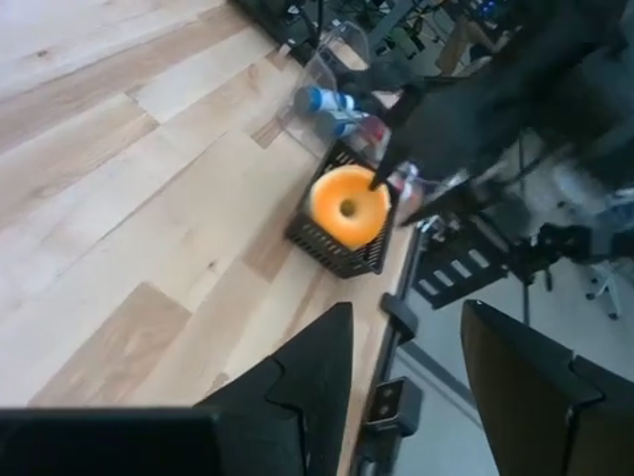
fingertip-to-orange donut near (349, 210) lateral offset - left: 4 centimetres
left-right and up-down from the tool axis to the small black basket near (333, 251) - left: 5 centimetres and down: 11 centimetres
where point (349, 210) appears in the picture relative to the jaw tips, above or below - above
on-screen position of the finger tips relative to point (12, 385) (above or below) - above
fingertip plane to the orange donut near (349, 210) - 33 centimetres
